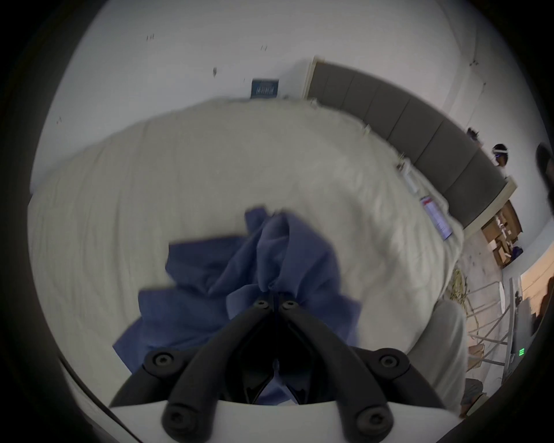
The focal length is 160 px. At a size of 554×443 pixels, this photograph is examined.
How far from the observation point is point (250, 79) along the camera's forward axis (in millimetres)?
703

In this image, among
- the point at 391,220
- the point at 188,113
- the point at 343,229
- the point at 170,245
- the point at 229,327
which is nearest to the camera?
the point at 229,327

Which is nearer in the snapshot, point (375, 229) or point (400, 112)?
point (375, 229)

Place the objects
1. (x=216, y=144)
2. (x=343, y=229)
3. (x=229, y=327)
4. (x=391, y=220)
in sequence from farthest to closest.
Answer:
(x=216, y=144)
(x=391, y=220)
(x=343, y=229)
(x=229, y=327)

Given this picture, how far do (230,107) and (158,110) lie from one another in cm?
42.7

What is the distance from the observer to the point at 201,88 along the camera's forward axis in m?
0.620

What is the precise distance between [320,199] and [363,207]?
10.8 centimetres

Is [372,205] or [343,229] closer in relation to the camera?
[343,229]

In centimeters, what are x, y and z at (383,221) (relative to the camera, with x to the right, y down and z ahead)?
(24.4, -0.2, 32.6)

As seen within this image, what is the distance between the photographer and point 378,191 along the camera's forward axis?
1.239 ft

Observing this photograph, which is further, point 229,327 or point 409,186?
point 409,186

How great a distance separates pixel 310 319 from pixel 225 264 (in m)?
0.175

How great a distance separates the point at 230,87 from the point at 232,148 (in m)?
0.664

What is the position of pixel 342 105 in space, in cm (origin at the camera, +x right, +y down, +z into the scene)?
(33.0, -59.6, 65.7)

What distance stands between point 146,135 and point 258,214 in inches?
21.74

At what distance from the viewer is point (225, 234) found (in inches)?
9.87

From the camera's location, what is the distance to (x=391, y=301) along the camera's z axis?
0.224m

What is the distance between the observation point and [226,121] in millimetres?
492

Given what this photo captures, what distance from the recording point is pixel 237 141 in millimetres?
409

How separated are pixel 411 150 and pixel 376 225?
1.439 ft

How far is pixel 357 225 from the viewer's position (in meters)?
0.306

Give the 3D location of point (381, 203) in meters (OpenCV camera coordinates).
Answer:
(0.261, -0.046, 0.356)

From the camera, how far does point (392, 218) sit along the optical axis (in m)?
0.335
